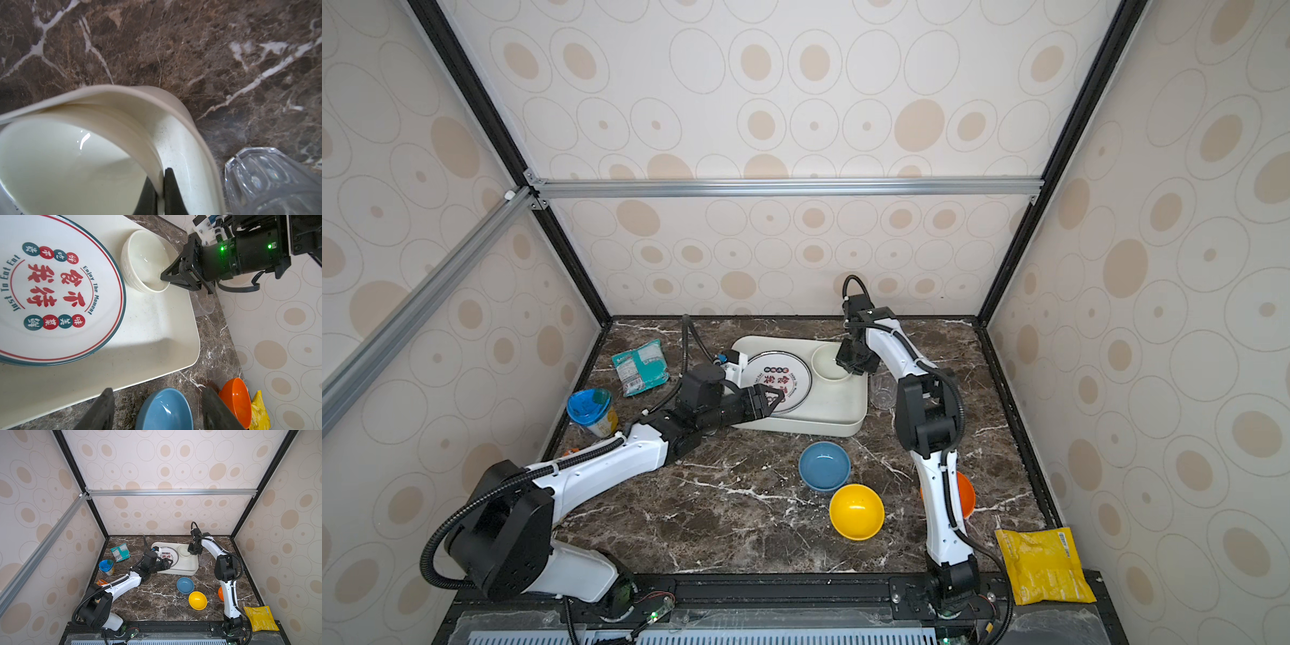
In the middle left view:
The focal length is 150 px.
For the jaws to reach the white plate seen at column 34, row 282, they need to travel 16 cm to the left, 3 cm up and 13 cm forward.
